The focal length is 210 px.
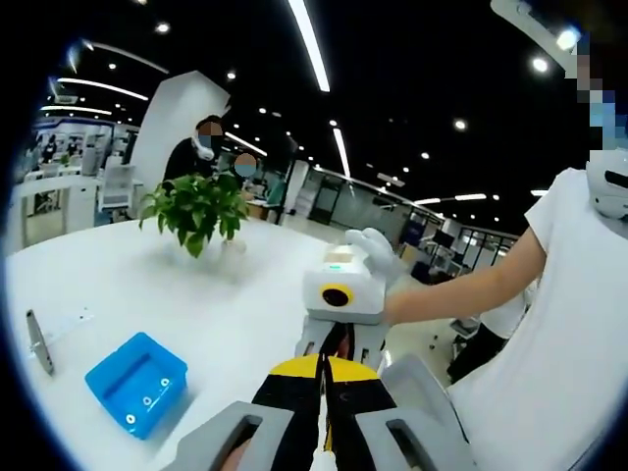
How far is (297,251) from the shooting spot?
3.997 feet

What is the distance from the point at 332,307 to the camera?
17.7 cm

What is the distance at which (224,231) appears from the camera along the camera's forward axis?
2.022 ft

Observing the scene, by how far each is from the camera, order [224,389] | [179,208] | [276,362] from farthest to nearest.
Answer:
[179,208], [276,362], [224,389]

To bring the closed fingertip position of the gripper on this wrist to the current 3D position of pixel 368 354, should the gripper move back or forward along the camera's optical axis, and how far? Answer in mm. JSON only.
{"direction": "forward", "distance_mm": 53}

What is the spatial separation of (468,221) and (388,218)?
270.7cm

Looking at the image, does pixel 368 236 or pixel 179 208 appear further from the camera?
pixel 179 208

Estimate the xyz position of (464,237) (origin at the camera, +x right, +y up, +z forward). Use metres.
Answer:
(4.359, 0.556, 5.438)

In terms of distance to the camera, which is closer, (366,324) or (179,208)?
(366,324)

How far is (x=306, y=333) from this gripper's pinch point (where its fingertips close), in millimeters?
89

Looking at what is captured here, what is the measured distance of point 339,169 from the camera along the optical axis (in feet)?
18.56

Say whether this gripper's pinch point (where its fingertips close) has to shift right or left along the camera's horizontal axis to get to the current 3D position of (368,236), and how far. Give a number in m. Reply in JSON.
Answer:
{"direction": "right", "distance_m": 0.035}

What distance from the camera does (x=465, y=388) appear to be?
0.672 ft

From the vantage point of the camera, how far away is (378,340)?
0.577 feet

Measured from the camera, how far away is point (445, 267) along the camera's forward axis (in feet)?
15.41

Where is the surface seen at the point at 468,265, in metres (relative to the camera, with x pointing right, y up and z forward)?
(4.228, -0.289, 5.082)

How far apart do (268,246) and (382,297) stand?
1.02 meters

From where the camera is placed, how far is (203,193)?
52.9 cm

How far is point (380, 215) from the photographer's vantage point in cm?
529.7

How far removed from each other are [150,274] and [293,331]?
475 mm

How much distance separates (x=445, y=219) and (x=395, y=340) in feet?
16.03

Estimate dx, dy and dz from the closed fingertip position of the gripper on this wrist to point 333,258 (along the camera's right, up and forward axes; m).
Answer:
(0.003, 0.056, 0.061)

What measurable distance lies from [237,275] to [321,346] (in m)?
0.60

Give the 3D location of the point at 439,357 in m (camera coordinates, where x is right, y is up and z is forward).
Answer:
(1.367, -1.230, 2.008)

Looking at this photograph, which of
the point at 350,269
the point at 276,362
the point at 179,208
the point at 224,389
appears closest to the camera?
the point at 350,269

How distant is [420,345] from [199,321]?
248.4cm

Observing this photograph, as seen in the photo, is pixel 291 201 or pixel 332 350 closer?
pixel 332 350
